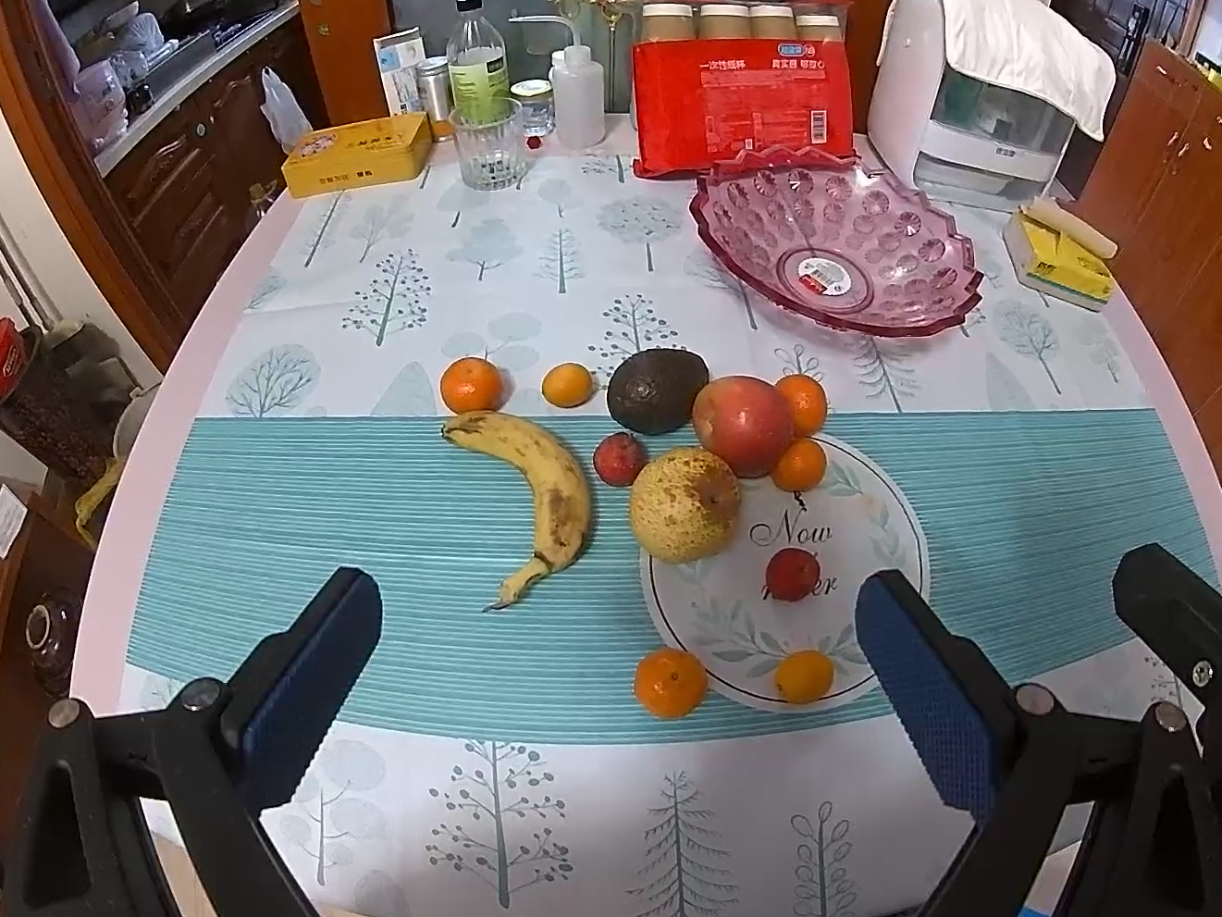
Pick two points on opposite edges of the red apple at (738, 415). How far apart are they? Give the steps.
Actual size ≈ 6.5 cm
Opposite edges: (704, 386), (781, 453)
Size in pixels = √((781 − 704)² + (453 − 386)²) = 102 px
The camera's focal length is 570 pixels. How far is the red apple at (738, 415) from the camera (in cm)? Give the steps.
Distance from the camera = focal length × actual size ÷ size in pixels = 570 × 6.5 ÷ 102 = 36.3 cm
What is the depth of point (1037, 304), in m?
0.505
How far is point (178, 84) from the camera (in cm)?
102.4
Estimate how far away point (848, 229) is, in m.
0.533
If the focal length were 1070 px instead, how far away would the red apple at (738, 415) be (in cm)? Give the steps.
Distance from the camera = focal length × actual size ÷ size in pixels = 1070 × 6.5 ÷ 102 = 68.2 cm
